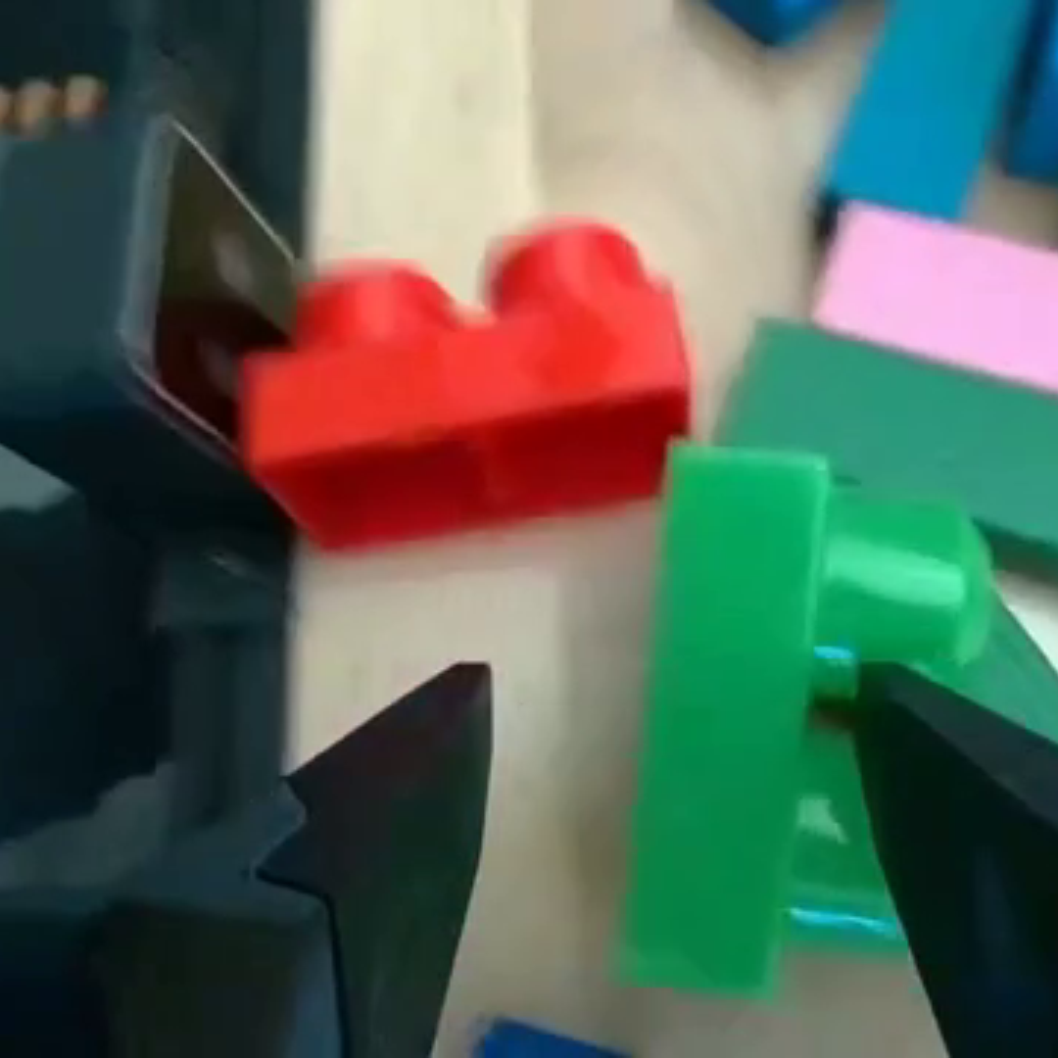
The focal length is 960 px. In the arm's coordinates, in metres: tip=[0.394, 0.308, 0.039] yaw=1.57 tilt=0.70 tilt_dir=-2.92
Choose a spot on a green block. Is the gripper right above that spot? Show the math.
Green block: pixel (742, 721)
Where the gripper would land: (674, 695)
Offset right in the picture ≈ 0.007 m
Offset up in the picture ≈ -0.003 m
Picture right, in the arm's axes = (cos(yaw), sin(yaw)) = (cos(1.57), sin(1.57)) = (0.001, 1.000)
Picture up, in the arm's axes = (-sin(yaw), cos(yaw)) = (-1.000, 0.001)
Move = offset right × picture right + offset up × picture up = 0.007 × (0.001, 1.000) + (-0.003) × (-1.000, 0.001) = (0.003, 0.007) m
Goal = tip + move = (0.394, 0.308) + (0.003, 0.007) = (0.397, 0.315) m
Distance to move = √(0.003² + 0.007²) = 0.008 m
Lined up (within 0.02 m)? 0.008 < 0.02, so yes
